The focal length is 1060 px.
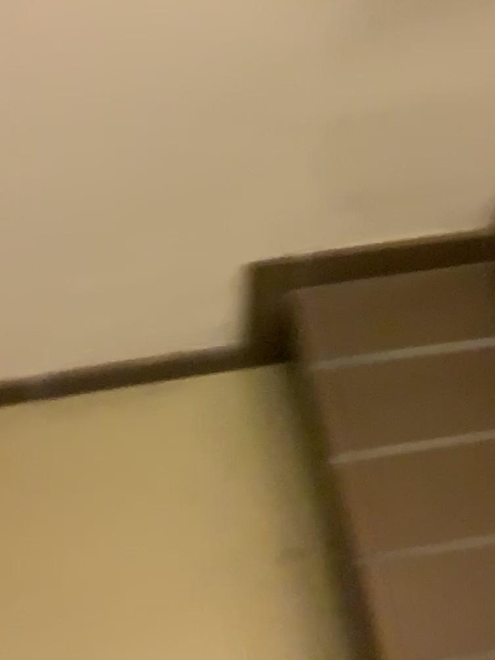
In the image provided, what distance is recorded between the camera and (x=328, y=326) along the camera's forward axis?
1.20 m

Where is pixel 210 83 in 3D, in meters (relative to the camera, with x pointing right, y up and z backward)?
(-0.03, 0.21, -0.89)

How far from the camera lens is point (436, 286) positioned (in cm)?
121

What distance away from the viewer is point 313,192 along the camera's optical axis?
1.06 m

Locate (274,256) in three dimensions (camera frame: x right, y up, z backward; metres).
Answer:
(0.03, 0.08, -1.16)

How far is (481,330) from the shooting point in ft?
3.93

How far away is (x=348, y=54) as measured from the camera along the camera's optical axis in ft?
2.92

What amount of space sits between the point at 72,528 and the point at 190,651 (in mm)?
197

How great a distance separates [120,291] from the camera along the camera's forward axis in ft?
3.81

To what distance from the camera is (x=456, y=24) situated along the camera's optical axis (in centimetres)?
88

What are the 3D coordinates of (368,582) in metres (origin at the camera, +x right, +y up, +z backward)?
(0.12, -0.25, -1.07)

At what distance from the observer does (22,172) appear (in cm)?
95

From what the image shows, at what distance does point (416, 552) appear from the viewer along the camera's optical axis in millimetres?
1074

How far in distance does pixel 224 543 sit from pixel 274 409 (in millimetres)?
178
